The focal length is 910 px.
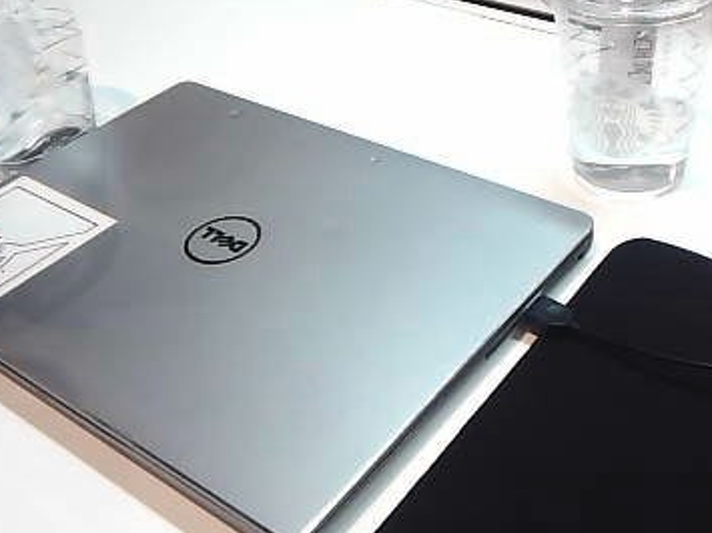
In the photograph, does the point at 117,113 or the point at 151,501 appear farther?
the point at 117,113

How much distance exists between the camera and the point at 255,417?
0.39 meters

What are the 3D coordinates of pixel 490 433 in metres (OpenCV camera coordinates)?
(0.056, 0.070, 0.380)

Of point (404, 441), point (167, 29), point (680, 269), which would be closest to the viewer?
point (404, 441)

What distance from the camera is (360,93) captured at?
2.090 ft

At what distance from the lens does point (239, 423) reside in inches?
15.44

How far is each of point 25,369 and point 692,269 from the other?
32.0cm

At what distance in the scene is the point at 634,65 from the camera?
0.44 metres

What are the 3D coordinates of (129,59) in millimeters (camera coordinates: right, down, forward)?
(-174, -161, 730)

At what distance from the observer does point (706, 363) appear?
1.275ft

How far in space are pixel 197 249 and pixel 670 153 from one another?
0.851ft

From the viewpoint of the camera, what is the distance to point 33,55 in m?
0.57

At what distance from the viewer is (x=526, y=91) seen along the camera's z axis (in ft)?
2.00

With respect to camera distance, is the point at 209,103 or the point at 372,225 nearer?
the point at 372,225

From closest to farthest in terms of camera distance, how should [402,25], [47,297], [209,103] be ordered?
[47,297] < [209,103] < [402,25]

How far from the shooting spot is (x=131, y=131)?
0.60m

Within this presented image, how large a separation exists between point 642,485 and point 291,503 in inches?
5.34

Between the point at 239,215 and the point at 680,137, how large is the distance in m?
0.24

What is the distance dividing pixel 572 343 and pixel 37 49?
1.218 feet

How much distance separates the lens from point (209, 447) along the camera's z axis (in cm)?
38.6

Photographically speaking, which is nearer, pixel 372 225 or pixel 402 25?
pixel 372 225

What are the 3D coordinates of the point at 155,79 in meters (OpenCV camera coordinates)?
(-0.147, -0.139, 0.695)

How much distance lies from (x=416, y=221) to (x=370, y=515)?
0.560 feet
